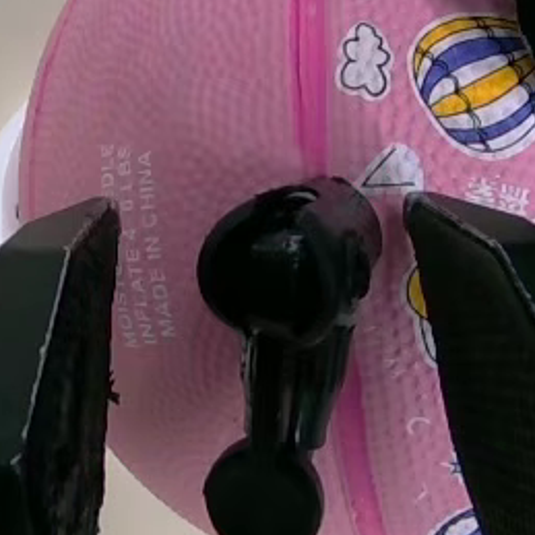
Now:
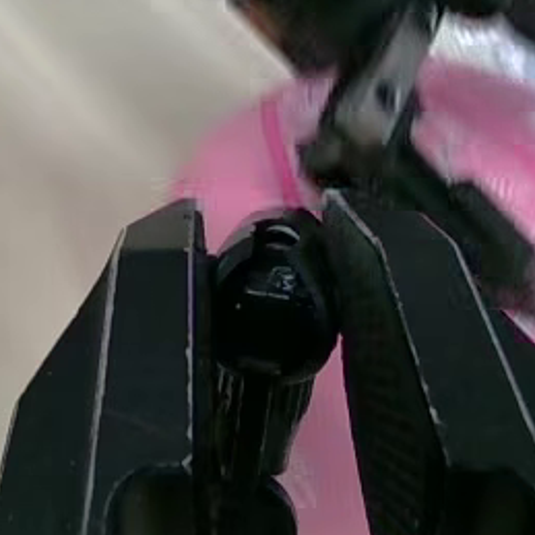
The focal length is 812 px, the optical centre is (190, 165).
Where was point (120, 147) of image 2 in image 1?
out of view
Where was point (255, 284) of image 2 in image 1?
on the gripper
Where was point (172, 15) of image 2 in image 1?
out of view
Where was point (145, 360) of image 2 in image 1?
on the gripper
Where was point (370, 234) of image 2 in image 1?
on the gripper
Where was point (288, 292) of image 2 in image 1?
on the gripper
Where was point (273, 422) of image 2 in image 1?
on the gripper
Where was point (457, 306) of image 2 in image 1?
on the gripper
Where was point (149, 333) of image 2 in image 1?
on the gripper
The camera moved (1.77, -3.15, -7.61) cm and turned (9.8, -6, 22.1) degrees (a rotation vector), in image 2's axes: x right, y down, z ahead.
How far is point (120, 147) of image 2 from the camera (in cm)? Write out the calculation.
Match in image 1: out of view, so can't triangulate
Depth by eye ≈ 37.4 cm
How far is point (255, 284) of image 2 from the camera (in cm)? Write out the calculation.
Match in image 1: it moves with the camera, so can't triangulate
Depth by eye ≈ 8.6 cm
